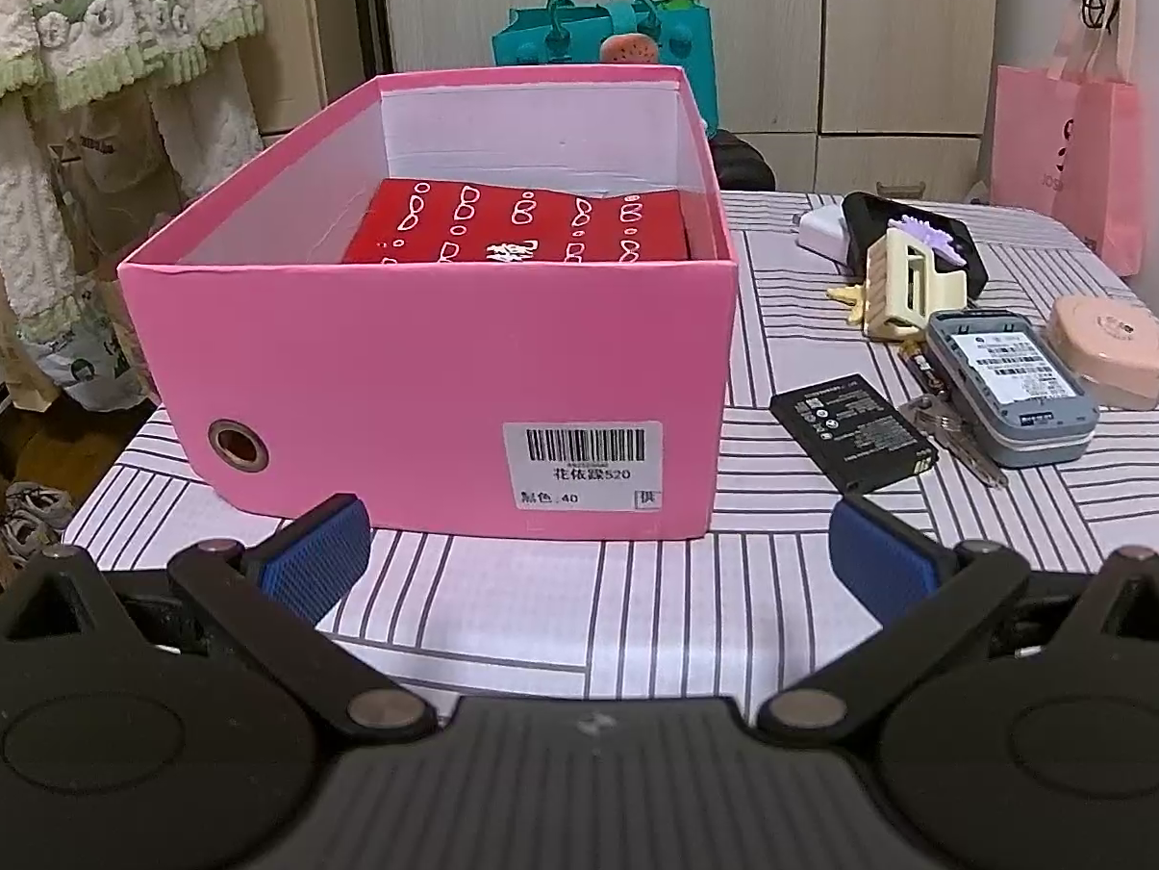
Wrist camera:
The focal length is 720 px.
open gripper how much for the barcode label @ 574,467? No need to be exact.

5 cm

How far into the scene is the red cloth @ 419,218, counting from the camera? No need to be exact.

44 cm

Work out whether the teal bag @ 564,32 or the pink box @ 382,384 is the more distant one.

the teal bag

